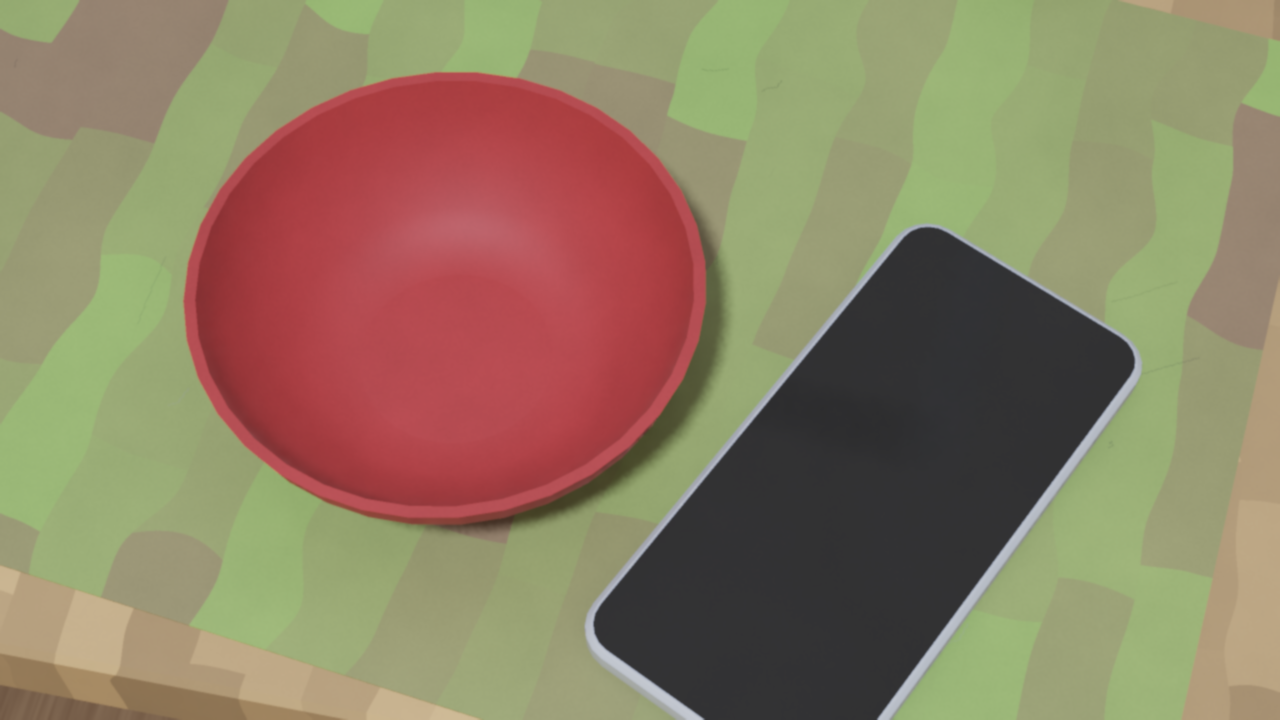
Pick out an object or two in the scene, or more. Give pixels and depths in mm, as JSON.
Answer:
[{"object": "phone", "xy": [867, 494], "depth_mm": 564}]

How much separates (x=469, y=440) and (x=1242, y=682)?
206mm

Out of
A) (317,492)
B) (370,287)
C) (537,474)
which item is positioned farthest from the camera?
(370,287)

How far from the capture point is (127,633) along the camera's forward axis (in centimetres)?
55.5

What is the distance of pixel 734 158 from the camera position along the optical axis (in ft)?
2.05

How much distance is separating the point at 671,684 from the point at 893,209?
158mm

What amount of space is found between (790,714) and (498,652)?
0.247 feet

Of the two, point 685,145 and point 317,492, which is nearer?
point 317,492

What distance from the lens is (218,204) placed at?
56.7cm

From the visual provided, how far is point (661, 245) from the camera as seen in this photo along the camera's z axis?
577 mm

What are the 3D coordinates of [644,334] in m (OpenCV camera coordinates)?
(0.001, -0.007, 0.577)

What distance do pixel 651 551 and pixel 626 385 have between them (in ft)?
0.15

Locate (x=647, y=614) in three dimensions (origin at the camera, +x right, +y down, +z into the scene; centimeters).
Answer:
(0.2, 6.4, 54.8)

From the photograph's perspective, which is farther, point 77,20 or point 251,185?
point 77,20

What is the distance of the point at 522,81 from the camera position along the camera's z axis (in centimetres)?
58.6

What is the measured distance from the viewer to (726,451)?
1.872ft

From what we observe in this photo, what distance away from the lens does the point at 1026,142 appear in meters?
0.63

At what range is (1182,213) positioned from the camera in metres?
0.62
